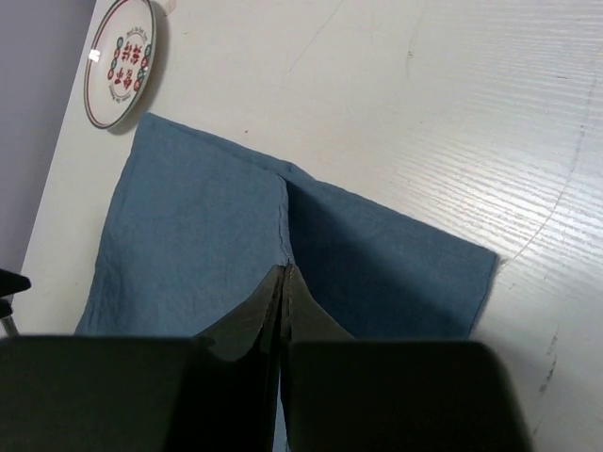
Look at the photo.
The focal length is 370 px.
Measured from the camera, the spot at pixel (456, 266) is 23.9 centimeters away.
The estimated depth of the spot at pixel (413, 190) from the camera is 26.5 centimeters.
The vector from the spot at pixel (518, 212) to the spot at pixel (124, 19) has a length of 61.2 centimeters.
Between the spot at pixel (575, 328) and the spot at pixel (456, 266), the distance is 7.0 centimeters.
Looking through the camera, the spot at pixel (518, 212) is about 22.4 centimeters away.
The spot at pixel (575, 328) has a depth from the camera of 20.1 centimeters.
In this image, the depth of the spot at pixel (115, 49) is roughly 57.2 centimeters.
